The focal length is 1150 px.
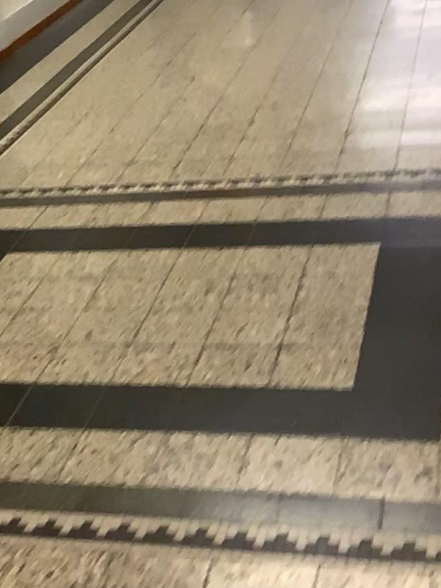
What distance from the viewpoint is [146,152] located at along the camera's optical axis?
4483 mm

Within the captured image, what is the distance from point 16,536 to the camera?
7.98 ft

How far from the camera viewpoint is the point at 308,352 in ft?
9.77

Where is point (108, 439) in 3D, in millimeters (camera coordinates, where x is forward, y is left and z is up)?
(2712, 261, -333)

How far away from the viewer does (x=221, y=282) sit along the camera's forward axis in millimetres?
3407

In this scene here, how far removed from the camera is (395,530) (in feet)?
7.63

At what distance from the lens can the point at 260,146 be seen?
4.37 meters

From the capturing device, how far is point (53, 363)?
307 centimetres

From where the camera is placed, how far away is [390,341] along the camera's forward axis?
297 cm

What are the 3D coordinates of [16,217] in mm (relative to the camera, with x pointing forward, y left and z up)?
(4072, 728, 270)

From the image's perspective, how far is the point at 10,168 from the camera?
14.9ft
